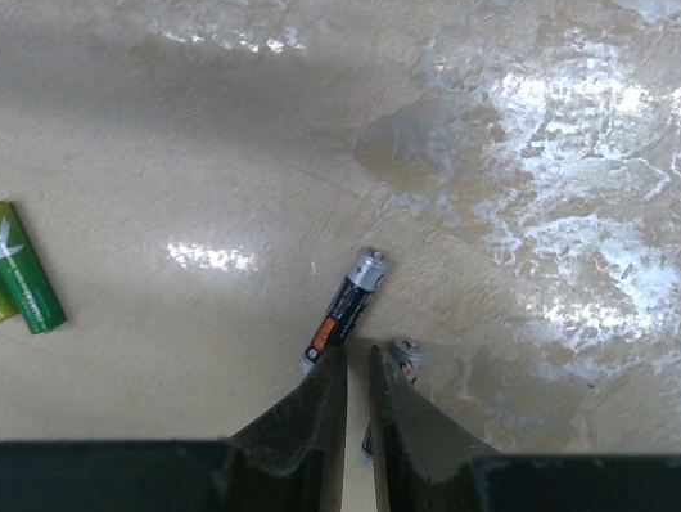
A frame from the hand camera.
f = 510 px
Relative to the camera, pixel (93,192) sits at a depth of 16.0 cm.
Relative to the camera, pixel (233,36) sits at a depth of 14.1 cm.
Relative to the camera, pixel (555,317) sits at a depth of 14.5 cm.
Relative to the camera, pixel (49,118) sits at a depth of 15.7 cm.
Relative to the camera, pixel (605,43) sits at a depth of 12.6 cm.
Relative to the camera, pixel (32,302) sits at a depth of 16.5 cm.
